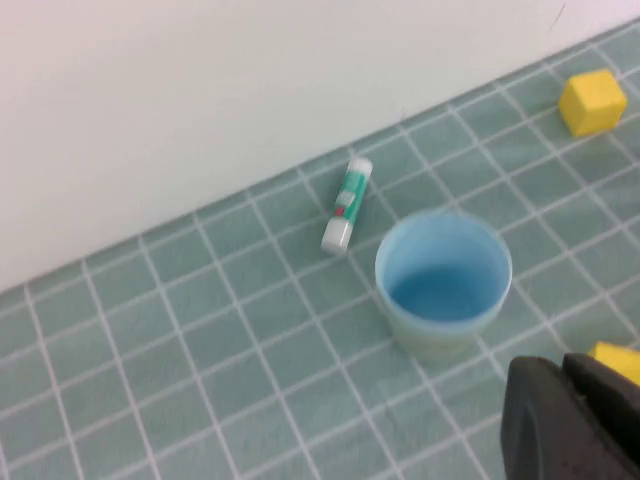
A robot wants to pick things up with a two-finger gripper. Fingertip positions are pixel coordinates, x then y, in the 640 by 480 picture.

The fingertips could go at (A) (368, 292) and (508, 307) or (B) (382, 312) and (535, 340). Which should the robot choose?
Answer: A

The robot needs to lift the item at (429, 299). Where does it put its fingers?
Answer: [[368, 288], [508, 311]]

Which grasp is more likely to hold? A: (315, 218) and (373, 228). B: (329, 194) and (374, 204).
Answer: A

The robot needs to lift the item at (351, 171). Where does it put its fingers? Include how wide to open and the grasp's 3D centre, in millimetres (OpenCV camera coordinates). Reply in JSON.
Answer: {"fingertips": [[314, 215], [376, 224]], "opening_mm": 52, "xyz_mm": [18, -22, 495]}

